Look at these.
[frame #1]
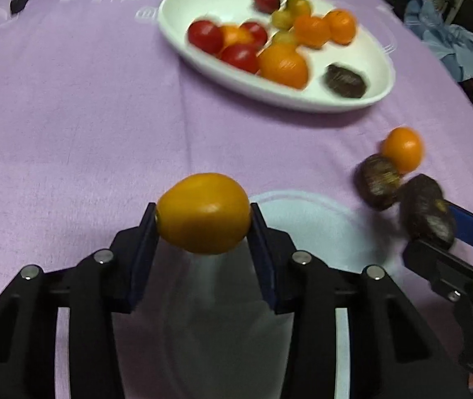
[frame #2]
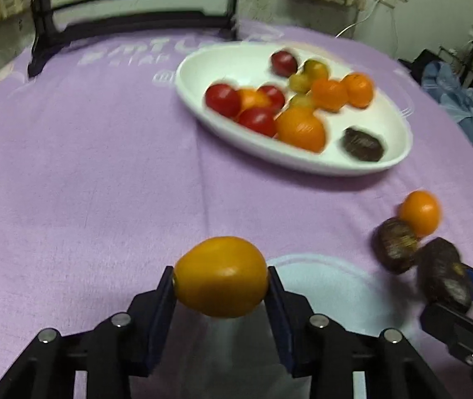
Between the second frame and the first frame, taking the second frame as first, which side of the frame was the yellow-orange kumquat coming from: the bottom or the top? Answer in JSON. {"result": "the bottom"}
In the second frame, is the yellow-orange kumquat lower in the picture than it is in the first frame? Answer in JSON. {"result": "yes"}
